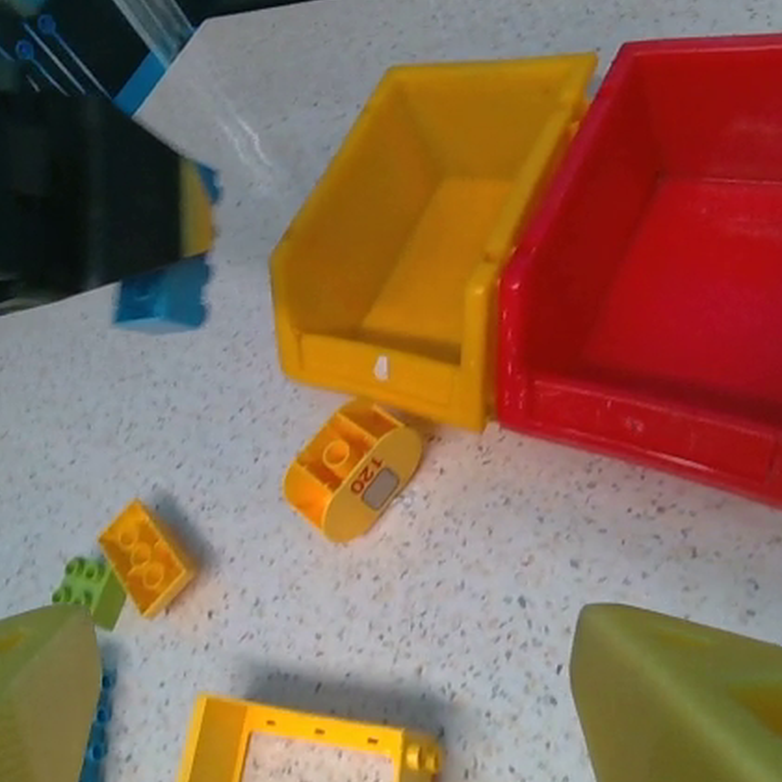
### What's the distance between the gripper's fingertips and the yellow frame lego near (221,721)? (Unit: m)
0.247

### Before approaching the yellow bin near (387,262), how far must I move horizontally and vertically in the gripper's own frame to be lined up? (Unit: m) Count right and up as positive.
[0.035, -0.059]

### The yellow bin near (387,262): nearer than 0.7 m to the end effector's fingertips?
yep

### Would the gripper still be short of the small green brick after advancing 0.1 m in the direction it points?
yep

